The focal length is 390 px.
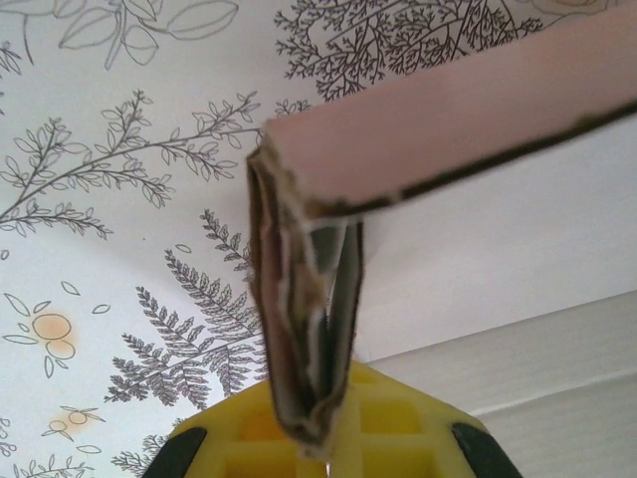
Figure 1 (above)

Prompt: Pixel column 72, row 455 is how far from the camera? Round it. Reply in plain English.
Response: 16 centimetres.

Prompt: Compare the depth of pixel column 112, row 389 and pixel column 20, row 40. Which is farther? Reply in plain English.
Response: Farther: pixel column 112, row 389

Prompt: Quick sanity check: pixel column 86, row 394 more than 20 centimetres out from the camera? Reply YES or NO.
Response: NO

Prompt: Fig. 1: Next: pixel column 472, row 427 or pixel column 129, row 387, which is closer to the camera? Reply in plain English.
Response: Pixel column 472, row 427 is closest.

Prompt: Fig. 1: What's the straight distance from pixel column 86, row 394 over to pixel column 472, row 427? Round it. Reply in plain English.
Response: About 15 centimetres.

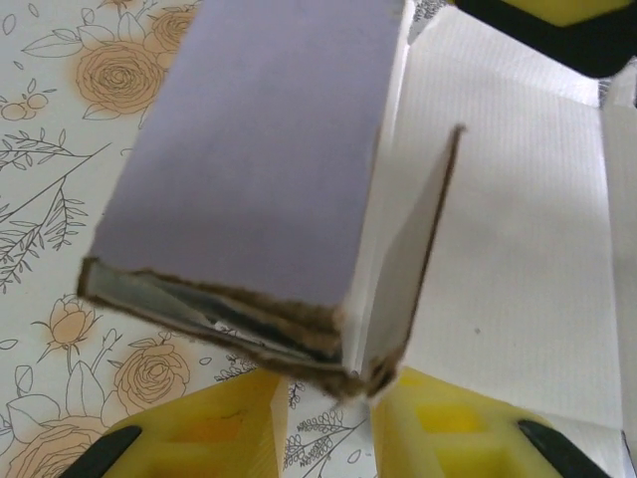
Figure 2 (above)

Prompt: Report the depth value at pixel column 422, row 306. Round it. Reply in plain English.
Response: 18 centimetres from the camera.

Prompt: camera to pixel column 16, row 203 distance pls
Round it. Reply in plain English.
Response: Depth: 16 centimetres.

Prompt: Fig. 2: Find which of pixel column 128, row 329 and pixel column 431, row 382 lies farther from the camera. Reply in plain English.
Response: Pixel column 128, row 329 is further.

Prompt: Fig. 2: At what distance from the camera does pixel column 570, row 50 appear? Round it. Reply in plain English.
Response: Looks like 8 centimetres.

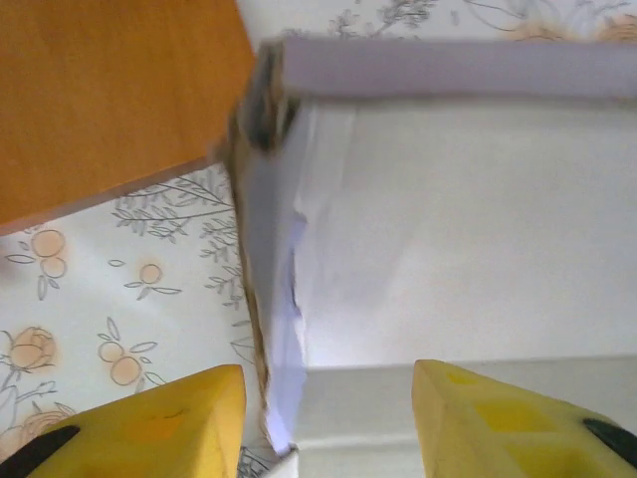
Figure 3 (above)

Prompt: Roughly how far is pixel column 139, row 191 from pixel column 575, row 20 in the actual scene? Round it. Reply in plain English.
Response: It's about 20 centimetres.

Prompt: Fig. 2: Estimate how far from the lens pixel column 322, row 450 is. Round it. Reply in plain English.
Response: It's roughly 15 centimetres from the lens.

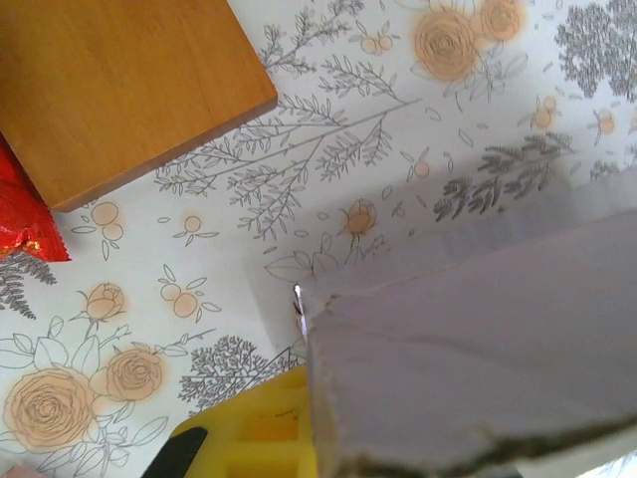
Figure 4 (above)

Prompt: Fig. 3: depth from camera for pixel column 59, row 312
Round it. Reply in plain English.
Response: Depth: 16 centimetres.

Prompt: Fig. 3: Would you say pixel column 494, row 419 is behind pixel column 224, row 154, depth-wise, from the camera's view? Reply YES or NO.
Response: NO

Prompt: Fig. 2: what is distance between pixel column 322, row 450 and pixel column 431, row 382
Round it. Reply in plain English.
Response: About 9 centimetres apart.

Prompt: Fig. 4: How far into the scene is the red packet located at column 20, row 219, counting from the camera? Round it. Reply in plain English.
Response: I'd estimate 16 centimetres.

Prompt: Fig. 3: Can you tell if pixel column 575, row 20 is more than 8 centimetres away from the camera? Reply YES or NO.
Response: YES

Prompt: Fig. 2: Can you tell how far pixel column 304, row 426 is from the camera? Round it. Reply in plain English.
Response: Looks like 15 centimetres.

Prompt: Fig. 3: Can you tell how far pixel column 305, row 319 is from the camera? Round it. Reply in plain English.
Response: About 16 centimetres.

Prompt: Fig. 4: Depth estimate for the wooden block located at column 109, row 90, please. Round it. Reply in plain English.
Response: 18 centimetres.

